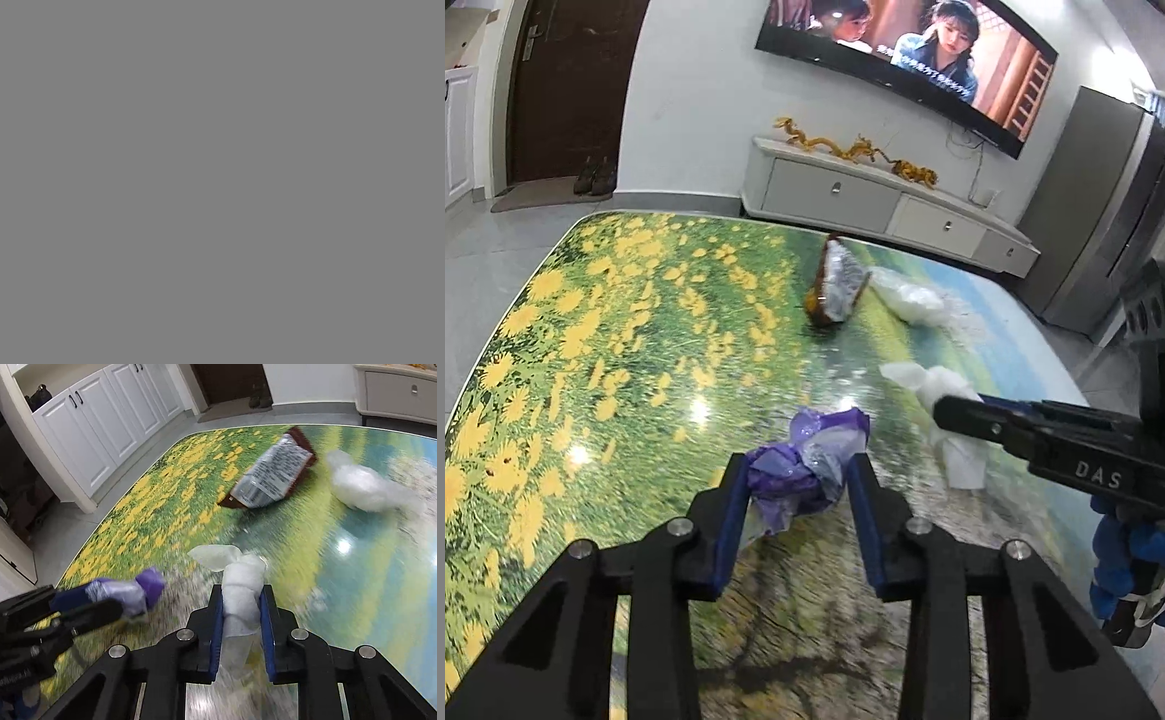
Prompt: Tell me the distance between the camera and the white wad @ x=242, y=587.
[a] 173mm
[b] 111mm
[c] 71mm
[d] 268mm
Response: [b] 111mm

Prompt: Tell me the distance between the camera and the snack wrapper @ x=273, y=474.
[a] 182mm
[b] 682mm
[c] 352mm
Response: [a] 182mm

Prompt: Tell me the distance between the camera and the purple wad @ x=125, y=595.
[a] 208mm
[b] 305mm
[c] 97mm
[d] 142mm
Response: [d] 142mm

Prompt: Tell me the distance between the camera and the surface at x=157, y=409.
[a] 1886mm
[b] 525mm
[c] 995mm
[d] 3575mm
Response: [a] 1886mm

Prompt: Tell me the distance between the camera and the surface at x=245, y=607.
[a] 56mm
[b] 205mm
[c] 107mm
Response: [c] 107mm

